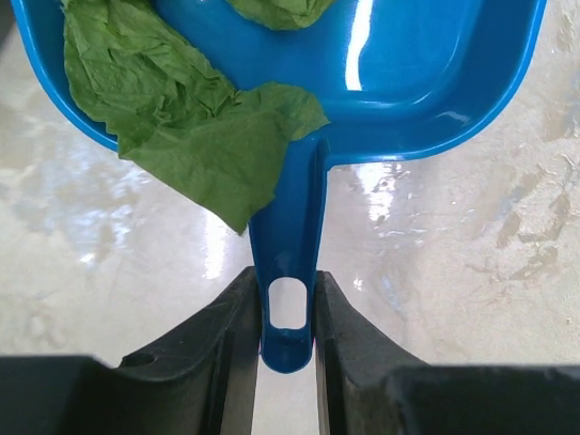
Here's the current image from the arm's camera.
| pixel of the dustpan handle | (288, 218) |
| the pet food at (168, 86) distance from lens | Not in frame. |
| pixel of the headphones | Can't see any headphones. |
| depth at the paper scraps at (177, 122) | 9.9 cm. |
